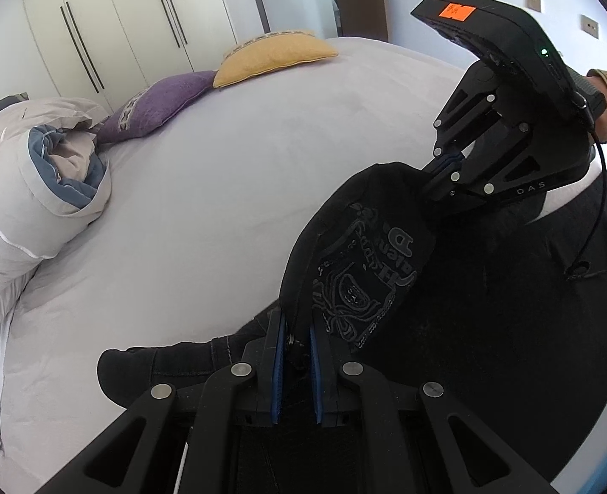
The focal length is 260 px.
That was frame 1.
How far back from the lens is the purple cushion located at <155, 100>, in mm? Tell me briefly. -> Roughly 674mm.
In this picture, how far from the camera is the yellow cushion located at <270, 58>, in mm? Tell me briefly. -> Maybe 759mm.
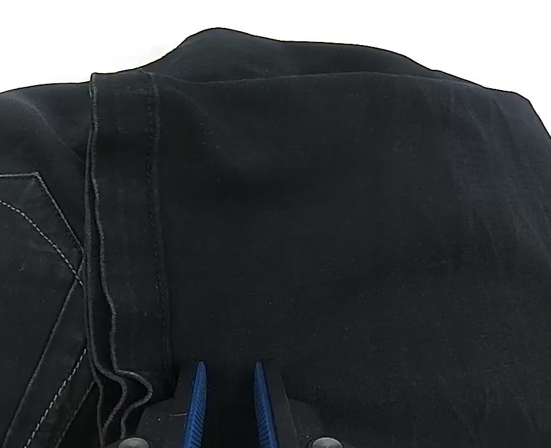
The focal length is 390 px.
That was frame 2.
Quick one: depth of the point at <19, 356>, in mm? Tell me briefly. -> Depth: 111mm.
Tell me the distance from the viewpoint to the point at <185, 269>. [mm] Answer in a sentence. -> The depth is 136mm.
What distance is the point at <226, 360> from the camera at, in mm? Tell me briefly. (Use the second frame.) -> 125mm.
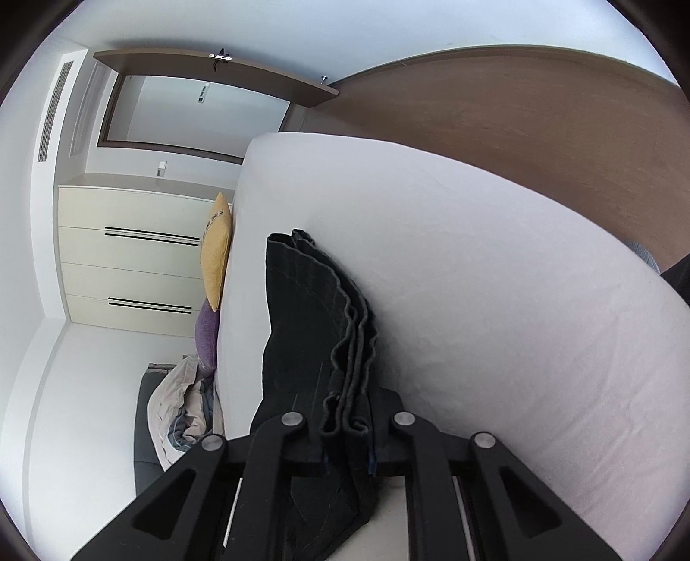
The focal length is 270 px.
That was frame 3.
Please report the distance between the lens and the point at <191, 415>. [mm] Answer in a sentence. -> The point at <191, 415> sits about 983mm away.
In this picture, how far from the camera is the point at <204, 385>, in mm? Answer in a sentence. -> It's about 1260mm away.
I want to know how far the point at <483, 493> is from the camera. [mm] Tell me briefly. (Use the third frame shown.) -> Close to 47mm.
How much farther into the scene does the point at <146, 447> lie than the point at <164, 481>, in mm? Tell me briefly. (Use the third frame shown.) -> by 1305mm
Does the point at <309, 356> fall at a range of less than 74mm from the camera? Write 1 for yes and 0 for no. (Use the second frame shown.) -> 0
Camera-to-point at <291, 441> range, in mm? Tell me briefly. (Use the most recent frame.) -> Estimated at 70mm.
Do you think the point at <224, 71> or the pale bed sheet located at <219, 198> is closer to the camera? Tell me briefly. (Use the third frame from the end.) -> the pale bed sheet located at <219, 198>
